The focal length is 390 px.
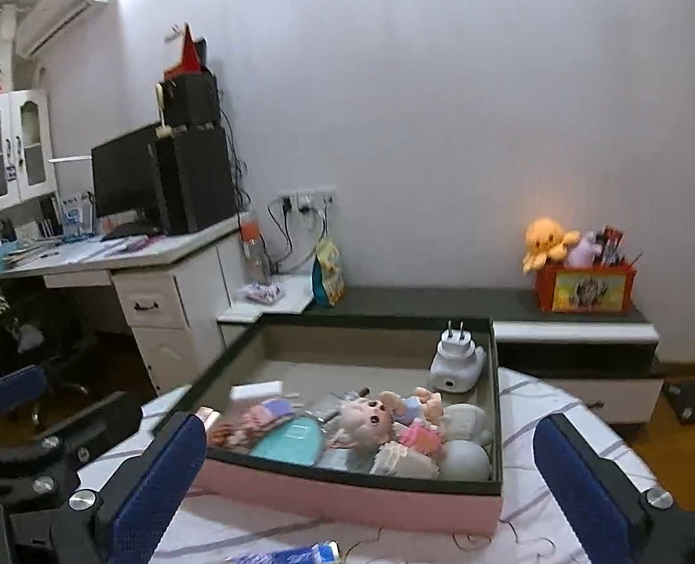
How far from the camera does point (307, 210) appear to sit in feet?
4.72

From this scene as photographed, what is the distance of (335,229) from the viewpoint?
57.08 inches

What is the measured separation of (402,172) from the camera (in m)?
1.30

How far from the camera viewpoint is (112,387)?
1662 mm

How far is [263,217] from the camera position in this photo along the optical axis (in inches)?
59.28

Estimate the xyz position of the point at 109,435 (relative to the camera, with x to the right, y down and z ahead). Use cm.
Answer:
(-8.1, 5.0, 10.7)

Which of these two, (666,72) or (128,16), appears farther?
(128,16)

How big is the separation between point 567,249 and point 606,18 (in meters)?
0.85

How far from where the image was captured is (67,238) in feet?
6.02

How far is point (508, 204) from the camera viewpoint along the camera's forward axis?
4.042 ft

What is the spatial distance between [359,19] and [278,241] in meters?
0.90

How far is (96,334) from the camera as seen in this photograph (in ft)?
7.23

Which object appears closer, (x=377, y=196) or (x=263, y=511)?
(x=263, y=511)

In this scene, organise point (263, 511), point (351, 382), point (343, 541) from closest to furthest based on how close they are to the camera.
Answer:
point (343, 541) → point (263, 511) → point (351, 382)

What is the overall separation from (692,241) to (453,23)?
1.16 meters

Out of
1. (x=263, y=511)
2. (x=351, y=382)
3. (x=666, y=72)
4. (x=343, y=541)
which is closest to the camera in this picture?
(x=343, y=541)

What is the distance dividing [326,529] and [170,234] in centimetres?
124.7

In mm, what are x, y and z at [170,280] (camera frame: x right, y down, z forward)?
(-526, -9, 1086)

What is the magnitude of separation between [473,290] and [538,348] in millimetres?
380

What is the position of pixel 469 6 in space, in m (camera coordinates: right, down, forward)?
(0.390, -0.932, 1.029)

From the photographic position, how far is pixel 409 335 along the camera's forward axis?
1.378 ft

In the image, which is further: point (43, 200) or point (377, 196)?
point (43, 200)

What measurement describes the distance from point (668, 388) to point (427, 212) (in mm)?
1198
